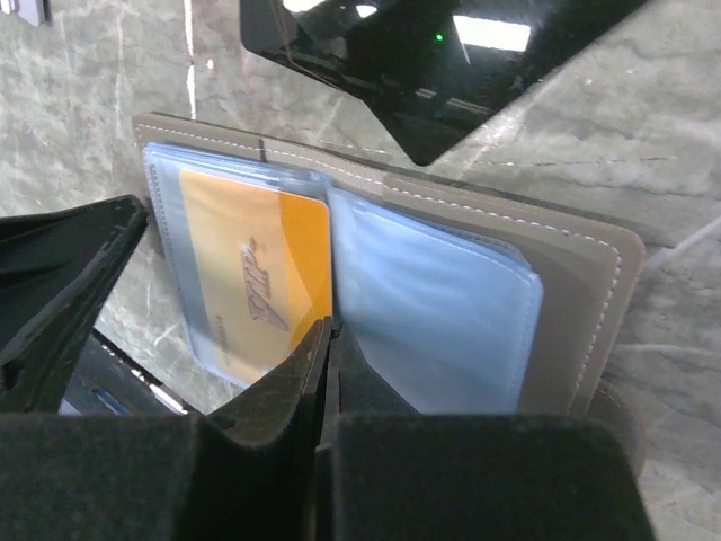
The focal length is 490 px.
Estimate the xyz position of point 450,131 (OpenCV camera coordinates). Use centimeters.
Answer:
(2.0, -3.1, 11.0)

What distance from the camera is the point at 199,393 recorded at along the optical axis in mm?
257

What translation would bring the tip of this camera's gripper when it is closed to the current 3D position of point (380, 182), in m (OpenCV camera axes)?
(0.014, -0.041, -0.023)

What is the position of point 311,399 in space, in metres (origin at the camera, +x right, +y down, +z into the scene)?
(-0.009, 0.023, 0.086)

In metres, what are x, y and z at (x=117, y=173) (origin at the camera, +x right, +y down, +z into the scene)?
(-0.100, -0.040, 0.198)

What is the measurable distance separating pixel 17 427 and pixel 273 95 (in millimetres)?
118

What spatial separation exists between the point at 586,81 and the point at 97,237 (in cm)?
16.2

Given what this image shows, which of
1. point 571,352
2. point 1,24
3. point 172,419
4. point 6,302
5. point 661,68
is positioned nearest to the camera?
point 172,419

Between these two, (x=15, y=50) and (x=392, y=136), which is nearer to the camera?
(x=392, y=136)

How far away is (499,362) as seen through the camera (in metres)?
0.122

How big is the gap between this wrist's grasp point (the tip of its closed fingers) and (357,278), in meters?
0.022

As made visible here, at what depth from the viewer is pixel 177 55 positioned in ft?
0.484

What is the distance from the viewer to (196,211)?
157 mm

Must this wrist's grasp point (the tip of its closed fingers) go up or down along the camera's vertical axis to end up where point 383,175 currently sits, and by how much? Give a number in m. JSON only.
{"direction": "up", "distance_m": 0.042}

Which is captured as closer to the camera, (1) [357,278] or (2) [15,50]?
(1) [357,278]

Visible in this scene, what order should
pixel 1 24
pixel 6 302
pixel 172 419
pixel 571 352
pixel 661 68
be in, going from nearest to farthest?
pixel 172 419, pixel 661 68, pixel 571 352, pixel 6 302, pixel 1 24

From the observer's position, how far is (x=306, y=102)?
0.129 m

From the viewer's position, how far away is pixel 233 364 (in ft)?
0.621

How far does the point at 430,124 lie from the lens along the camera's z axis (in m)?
0.112

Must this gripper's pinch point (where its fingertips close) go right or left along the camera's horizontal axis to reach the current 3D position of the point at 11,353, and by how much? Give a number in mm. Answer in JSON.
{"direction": "left", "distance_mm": 89}

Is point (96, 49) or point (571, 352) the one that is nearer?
point (571, 352)

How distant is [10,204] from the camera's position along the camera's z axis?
0.920 feet

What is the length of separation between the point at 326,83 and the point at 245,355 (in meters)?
0.104

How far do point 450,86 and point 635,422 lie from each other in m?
0.092

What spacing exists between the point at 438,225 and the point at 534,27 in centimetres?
4.8

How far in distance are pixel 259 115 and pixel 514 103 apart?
0.073m

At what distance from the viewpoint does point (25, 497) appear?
30 mm
